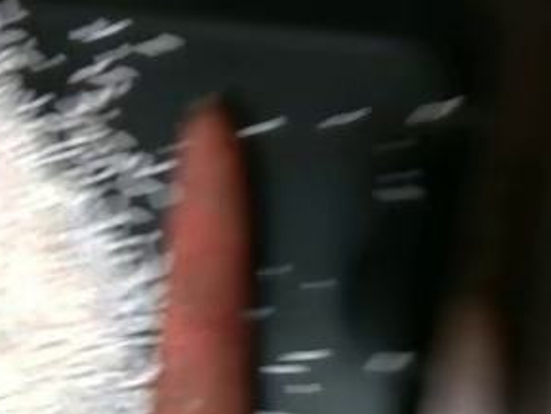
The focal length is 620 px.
Prompt: Tell me the distance from the viewpoint to the point at (x=185, y=189). [cm] Reply in plain English.
Response: It's about 16.2 centimetres away.

Prompt: How far is the point at (x=319, y=361) to the point at (x=418, y=145)? [cm] Reply in plain English.
Response: They're about 5.8 centimetres apart.

Prompt: What distance separates the point at (x=136, y=376) from the camera? [cm] Reply in plain English.
Response: Depth: 16.4 centimetres.

Prompt: The point at (x=185, y=189) to the point at (x=206, y=168), how far? [cm] Reply in plain English.
Response: Roughly 0.8 centimetres.

Prompt: Can you tell how far the point at (x=319, y=361) is from the camera? [cm] Reply in plain English.
Response: Maybe 15.1 centimetres.

Prompt: Camera distance of the point at (x=340, y=35)? [cm] Reply in plain English.
Response: Its depth is about 15.3 centimetres.

Prompt: the camera and the point at (x=330, y=111) less than 36 centimetres apart?
Response: Yes

Prompt: Say the depth of the point at (x=206, y=168). [cm] Reply in plain English.
Response: It's 16.1 centimetres away.

